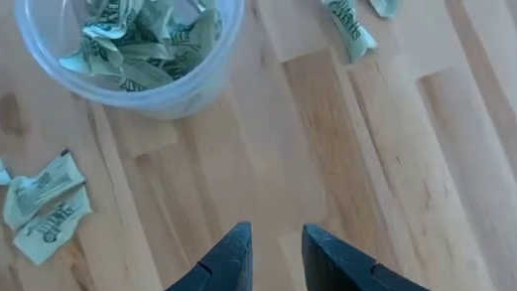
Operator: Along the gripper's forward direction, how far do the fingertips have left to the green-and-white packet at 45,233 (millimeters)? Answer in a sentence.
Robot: Projected onto the approach axis, the distance from the fingertips to the green-and-white packet at 45,233 comes to 99 mm.
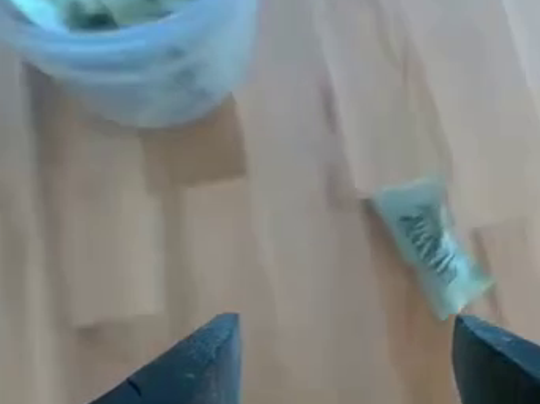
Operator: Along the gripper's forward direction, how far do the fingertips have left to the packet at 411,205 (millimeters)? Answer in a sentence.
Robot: Projected onto the approach axis, the distance from the fingertips to the packet at 411,205 comes to 116 mm.
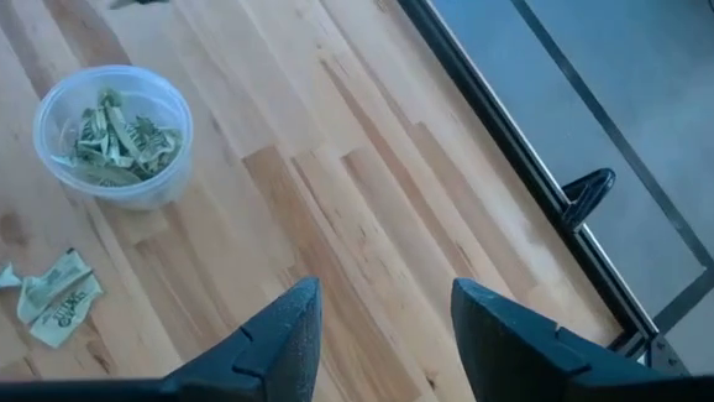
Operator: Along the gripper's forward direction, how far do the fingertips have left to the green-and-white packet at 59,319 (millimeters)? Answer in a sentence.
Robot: Projected onto the approach axis, the distance from the fingertips to the green-and-white packet at 59,319 comes to 179 mm.
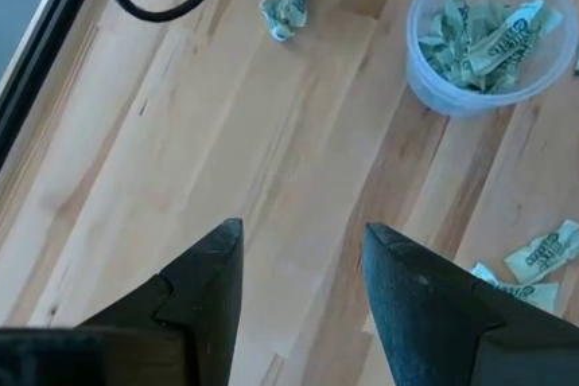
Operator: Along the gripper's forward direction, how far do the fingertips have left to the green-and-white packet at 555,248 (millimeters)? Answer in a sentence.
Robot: Projected onto the approach axis, the distance from the fingertips to the green-and-white packet at 555,248 comes to 198 mm.
